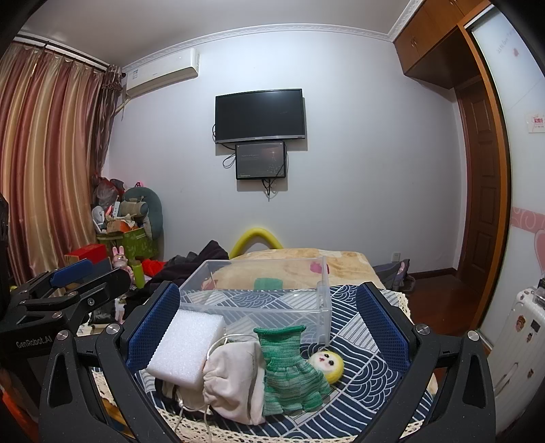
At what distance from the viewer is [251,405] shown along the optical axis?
0.536 feet

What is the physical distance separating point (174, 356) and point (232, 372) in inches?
2.96

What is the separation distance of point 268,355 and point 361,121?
1.813 m

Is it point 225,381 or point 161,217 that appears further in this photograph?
point 161,217

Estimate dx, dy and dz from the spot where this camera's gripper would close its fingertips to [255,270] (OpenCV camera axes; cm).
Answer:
(-2.3, 5.3, 29.7)

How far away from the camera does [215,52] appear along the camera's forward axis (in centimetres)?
145.0

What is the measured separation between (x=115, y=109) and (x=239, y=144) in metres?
1.577

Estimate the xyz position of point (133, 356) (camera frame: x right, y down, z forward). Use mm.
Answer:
(-52, 50, 58)

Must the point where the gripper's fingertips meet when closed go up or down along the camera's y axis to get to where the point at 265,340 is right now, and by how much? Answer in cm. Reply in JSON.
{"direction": "down", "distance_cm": 8.3}

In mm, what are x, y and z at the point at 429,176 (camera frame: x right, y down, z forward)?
(1506, -463, 1479)

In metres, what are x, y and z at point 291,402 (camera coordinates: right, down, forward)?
(0.026, 0.190, 0.166)

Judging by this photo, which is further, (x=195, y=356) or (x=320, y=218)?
(x=320, y=218)

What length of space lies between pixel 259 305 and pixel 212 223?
1479 millimetres

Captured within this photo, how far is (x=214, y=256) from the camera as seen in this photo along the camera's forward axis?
1.022m

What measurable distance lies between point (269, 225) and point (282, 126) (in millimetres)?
800

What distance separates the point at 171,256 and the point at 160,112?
1413mm

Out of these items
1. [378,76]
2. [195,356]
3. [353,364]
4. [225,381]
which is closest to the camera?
[225,381]

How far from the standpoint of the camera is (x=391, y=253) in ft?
5.482

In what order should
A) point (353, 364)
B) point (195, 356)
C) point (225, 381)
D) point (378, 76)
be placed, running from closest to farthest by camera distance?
point (225, 381) → point (195, 356) → point (353, 364) → point (378, 76)

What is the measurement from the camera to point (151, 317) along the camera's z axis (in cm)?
7.6

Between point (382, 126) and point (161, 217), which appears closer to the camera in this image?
point (382, 126)

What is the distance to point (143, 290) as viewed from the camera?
81.3 centimetres

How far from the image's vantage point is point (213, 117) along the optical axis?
1.593m

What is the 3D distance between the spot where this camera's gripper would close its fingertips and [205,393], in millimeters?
153

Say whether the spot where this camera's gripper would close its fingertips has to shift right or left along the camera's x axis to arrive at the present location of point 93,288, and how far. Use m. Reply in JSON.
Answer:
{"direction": "left", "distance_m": 0.111}

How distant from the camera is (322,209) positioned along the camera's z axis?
1.660m

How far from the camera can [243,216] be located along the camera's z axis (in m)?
1.741
